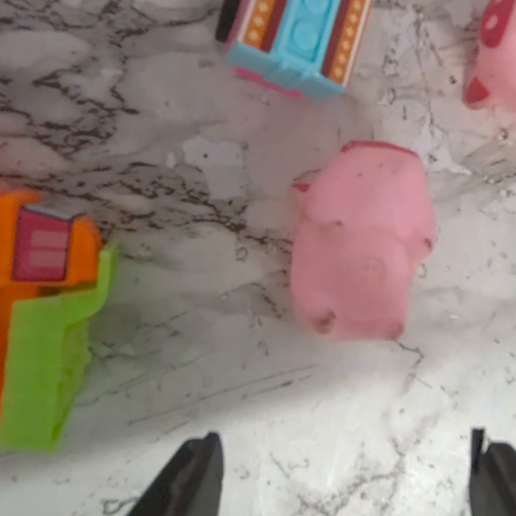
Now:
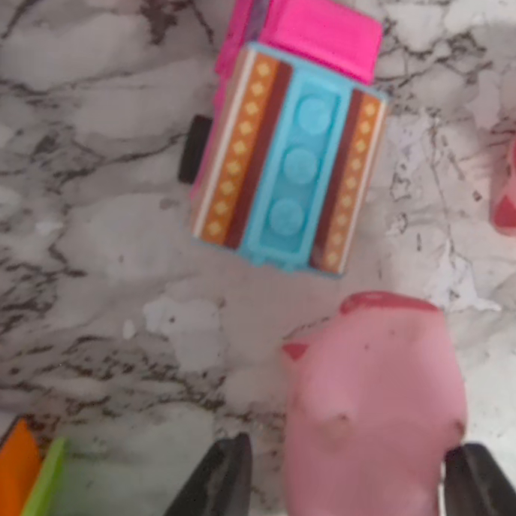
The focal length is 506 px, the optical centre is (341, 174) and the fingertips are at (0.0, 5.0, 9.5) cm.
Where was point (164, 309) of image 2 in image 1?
[199, 146]
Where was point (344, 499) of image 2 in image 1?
[335, 284]
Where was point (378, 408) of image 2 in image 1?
[366, 218]
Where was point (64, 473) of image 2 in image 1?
[117, 268]
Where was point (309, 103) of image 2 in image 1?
out of view
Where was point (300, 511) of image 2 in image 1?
[301, 294]
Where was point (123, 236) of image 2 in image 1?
[169, 85]
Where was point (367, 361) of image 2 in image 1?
[359, 185]
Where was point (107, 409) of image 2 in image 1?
[152, 222]
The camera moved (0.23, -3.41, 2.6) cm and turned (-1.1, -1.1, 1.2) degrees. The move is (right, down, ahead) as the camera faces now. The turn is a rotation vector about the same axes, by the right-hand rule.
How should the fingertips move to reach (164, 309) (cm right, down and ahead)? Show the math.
Same point in image 1: (199, 146)
Lens distortion: small
Without the rotation = (199, 146) rotated by (1.1, 1.1, -1.2) degrees = (209, 139)
Disparity in y = 139 - 309 = -170 px
Pixels from centre = 139 - 174 = -35 px
Depth = (focal length * move down - pixels from centre * move ahead) / disparity = (506 * (-3.41) - (-35) * 2.6) / (-170) = (-1725.46 - (-91)) / (-170) = -1634.46 / (-170) = 9.6 cm
Right of the camera: about -3.4 cm
Down from the camera: about 2.4 cm
Offset = (right, down, depth) - fingertips = (-3.4, 2.4, 9.6) - (0.0, 5.0, 9.5) = (-3.4, -2.6, 0.1) cm
If I closed now, would that point be between the fingertips? no
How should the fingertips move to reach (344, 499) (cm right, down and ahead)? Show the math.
Same point in image 1: (335, 284)
Lens distortion: small
Without the rotation = (335, 284) rotated by (1.1, 1.1, -1.2) degrees = (347, 274)
Disparity in y = 274 - 499 = -225 px
Pixels from centre = 274 - 174 = 100 px
Depth = (focal length * move down - pixels from centre * move ahead) / disparity = (506 * (-3.41) - 100 * 2.6) / (-225) = (-1725.46 - 260) / (-225) = -1985.46 / (-225) = 8.8 cm
Right of the camera: about 0.0 cm
Down from the camera: about 5.3 cm
Offset = (right, down, depth) - fingertips = (0.0, 5.3, 8.8) - (0.0, 5.0, 9.5) = (0.0, 0.3, -0.7) cm
If I closed now, would that point be between the fingertips? yes
